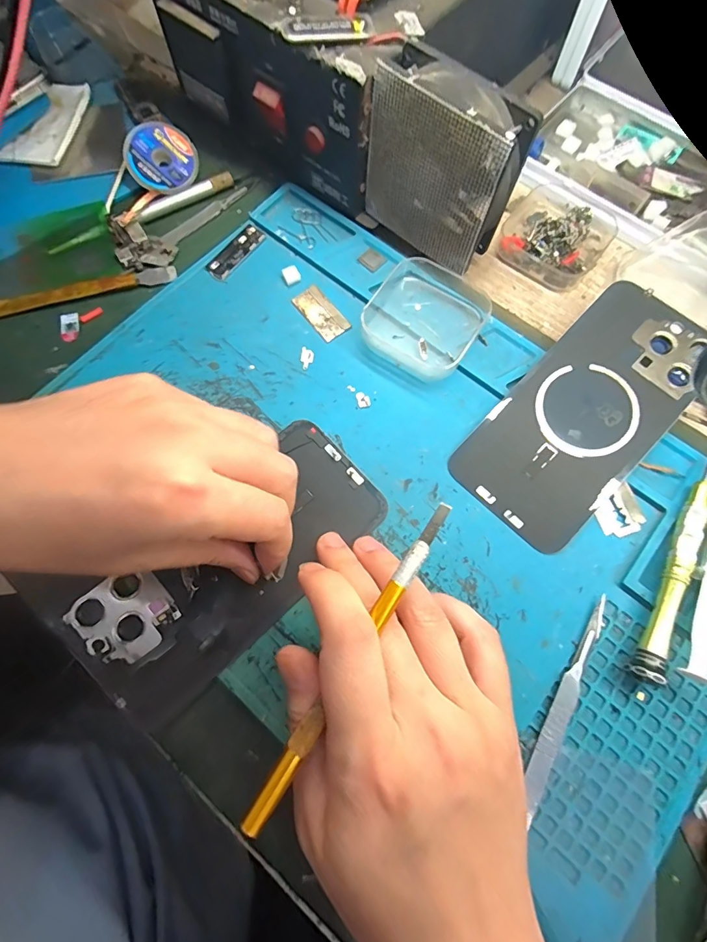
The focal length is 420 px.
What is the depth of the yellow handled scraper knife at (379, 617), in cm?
16.0
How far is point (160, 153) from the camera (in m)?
0.278
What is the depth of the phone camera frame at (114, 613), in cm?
20.0
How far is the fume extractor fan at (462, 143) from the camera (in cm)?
23.3
